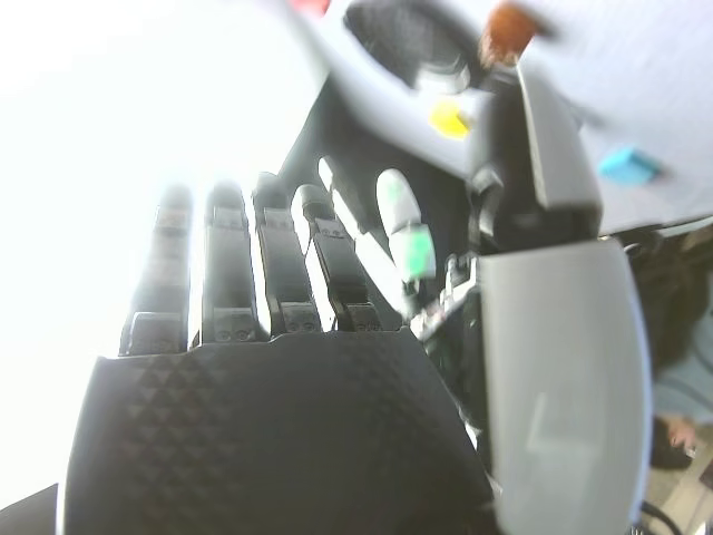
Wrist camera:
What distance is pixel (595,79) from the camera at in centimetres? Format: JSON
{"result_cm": 30.0}
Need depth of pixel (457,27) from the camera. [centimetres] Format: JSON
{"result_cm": 33.7}
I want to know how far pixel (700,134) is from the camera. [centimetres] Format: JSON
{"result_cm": 29.1}
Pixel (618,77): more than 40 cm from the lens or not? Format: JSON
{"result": false}
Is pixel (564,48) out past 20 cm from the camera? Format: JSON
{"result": true}
